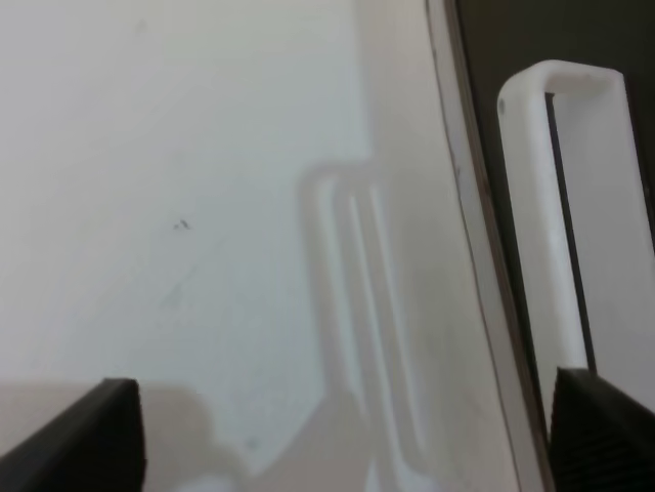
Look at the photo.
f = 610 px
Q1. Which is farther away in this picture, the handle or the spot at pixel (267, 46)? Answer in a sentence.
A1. In this photo, of the handle and the spot at pixel (267, 46), the more distant one is the spot at pixel (267, 46).

